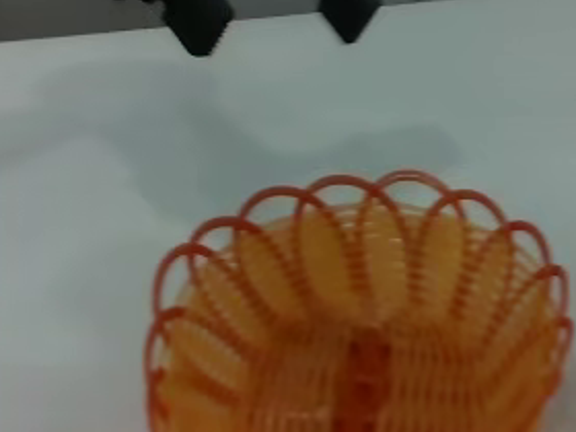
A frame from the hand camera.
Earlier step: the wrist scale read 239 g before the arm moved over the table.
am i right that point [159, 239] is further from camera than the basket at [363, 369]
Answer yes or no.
Yes
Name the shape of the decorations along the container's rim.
Rounded, overlapping loops
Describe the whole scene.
An orange woven basket with a red looped rim sits on a pale, whitish surface. The tips of two black gripper fingers show at the top edge, and soft shadows fall across the surface. The image is somewhat blurry.
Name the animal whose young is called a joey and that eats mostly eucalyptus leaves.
Koala
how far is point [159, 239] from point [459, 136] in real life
17.2 cm
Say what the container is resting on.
A pale, whitish surface
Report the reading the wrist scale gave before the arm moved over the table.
The wrist scale read 239 g.
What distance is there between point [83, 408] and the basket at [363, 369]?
10.1 cm
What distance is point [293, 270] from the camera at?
48.2 cm
